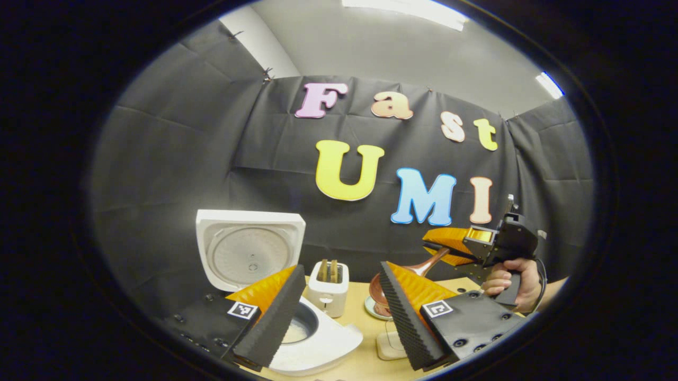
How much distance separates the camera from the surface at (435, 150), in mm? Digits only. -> 819
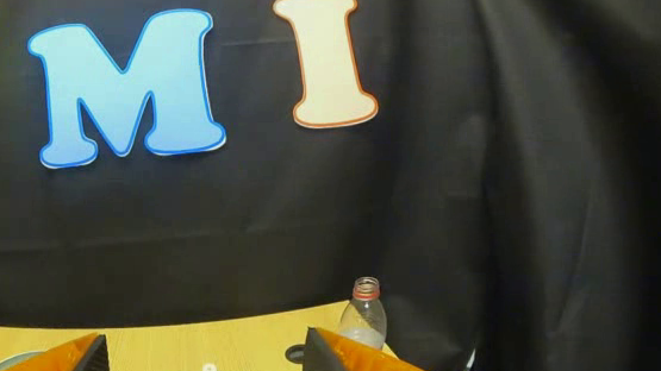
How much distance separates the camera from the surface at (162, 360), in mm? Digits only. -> 527
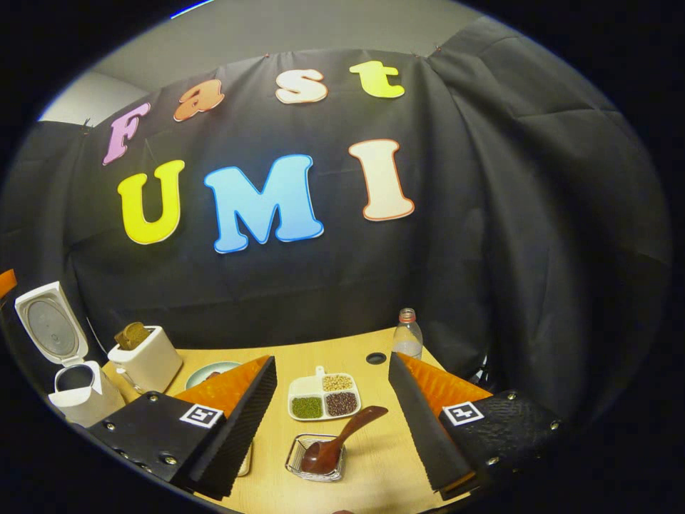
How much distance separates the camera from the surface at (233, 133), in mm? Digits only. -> 619
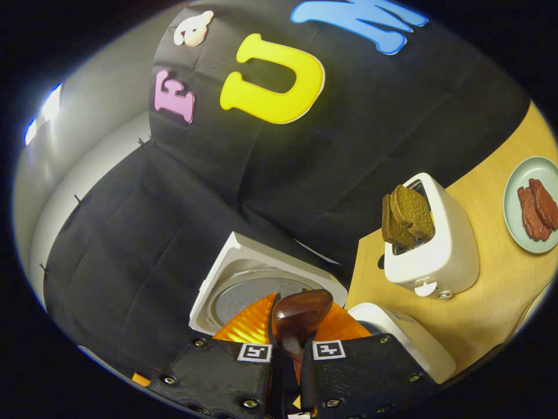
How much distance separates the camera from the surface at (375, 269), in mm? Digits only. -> 492
